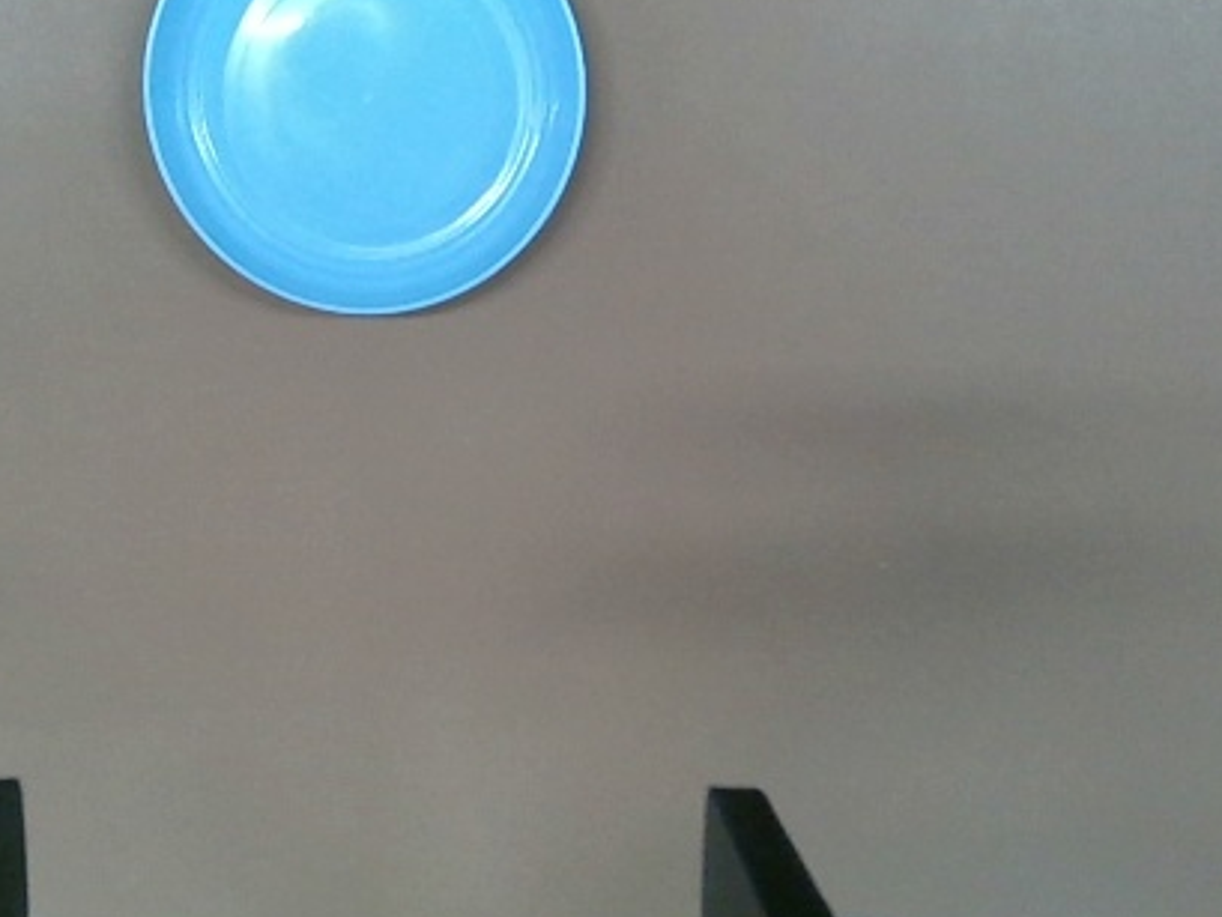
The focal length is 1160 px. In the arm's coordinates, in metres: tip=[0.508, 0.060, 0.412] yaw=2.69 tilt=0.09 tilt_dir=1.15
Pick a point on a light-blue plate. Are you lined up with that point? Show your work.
Light-blue plate: at (363, 43)
Going straight down, the gripper lands at: (419, 338)
Offset right in the picture ≈ -0.024 m
Offset up in the picture ≈ 0.139 m
Picture right, in the arm's axes = (cos(yaw), sin(yaw)) = (cos(2.69), sin(2.69)) = (-0.900, 0.436)
Picture up, in the arm's axes = (-sin(yaw), cos(yaw)) = (-0.436, -0.900)
Move = offset right × picture right + offset up × picture up = -0.024 × (-0.900, 0.436) + 0.139 × (-0.436, -0.900) = (-0.039, -0.136) m
Goal = tip + move = (0.508, 0.060) + (-0.039, -0.136) = (0.469, -0.076) m
Distance to move = √((-0.039)² + (-0.136)²) = 0.141 m
Lined up (within 0.02 m)? 0.141 ≥ 0.02, so no
